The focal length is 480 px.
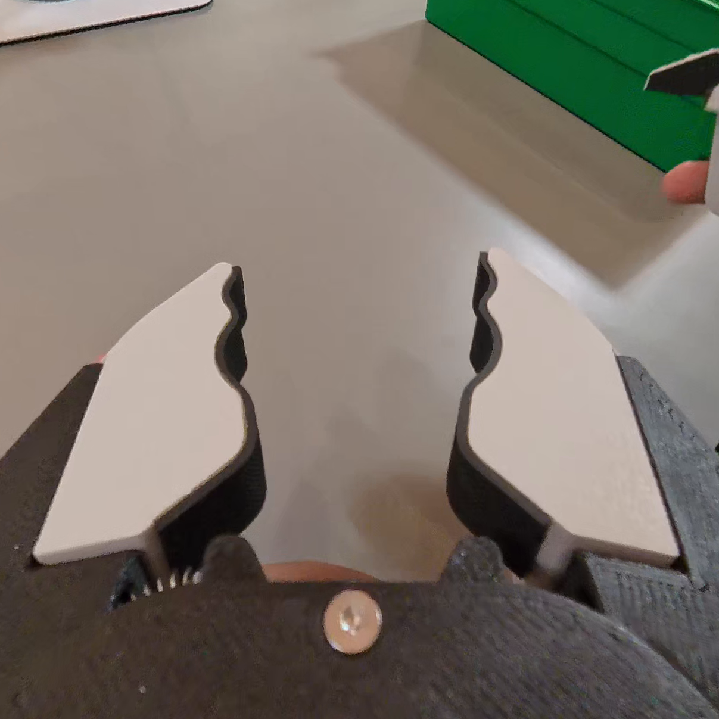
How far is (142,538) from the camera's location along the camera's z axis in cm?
6.5

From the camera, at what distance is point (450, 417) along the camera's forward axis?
217 mm

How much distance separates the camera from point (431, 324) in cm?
24.0

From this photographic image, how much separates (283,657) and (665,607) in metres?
0.043

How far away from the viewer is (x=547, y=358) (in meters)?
0.089

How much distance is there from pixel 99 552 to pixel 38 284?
20.4 centimetres

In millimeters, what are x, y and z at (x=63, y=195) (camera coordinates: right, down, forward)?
(-159, -90, 248)

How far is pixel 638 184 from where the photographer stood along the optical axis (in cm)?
32.2

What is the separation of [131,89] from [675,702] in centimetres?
37.7

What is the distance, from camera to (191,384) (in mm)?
86

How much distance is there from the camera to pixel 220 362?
9.1 centimetres

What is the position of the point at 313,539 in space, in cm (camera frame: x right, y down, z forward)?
(-1.6, 6.4, 18.6)

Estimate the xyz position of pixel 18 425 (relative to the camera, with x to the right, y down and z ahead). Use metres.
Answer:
(-0.131, 0.023, 0.190)

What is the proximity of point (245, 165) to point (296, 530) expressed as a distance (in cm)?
20.8

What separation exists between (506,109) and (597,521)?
1.195 ft

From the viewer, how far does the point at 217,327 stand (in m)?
0.098

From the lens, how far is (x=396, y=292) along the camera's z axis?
0.811ft
